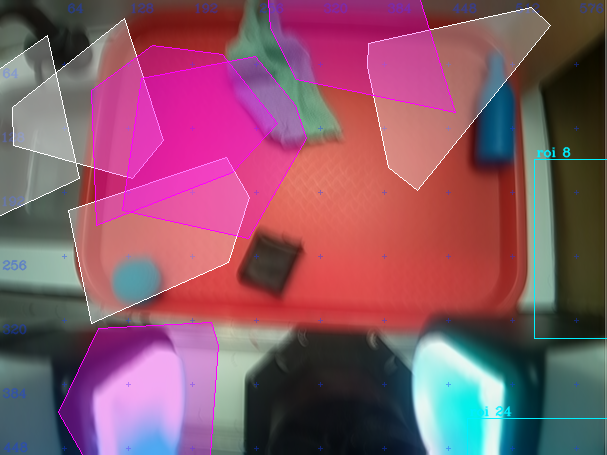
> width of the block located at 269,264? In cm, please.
Approx. 4.2 cm.
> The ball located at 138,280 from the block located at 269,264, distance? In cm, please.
Approx. 11.5 cm.
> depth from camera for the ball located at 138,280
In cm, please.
Approx. 26.8 cm.
